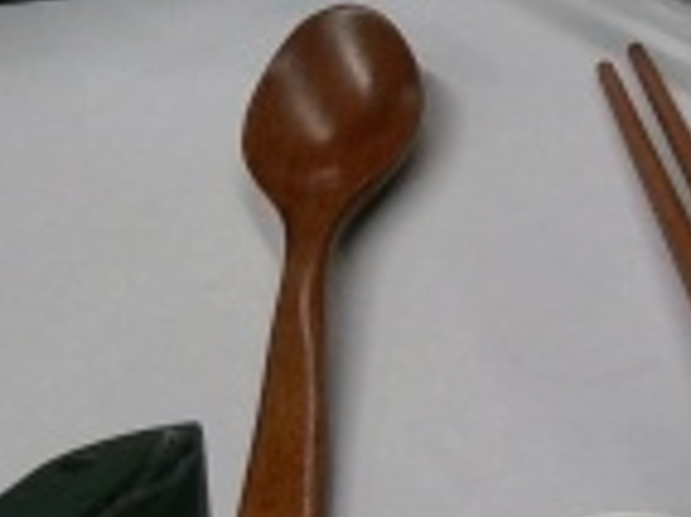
By how much does the camera's distance to pixel (195, 26) exceed its distance to pixel (161, 340)? Give it in cm. Roughly is fine.
10 centimetres
depth of pixel (509, 355)
Give it in cm. Roughly is fine.
20 centimetres
distance camera pixel (12, 335)
Give it in cm. Roughly is fine.
24 centimetres
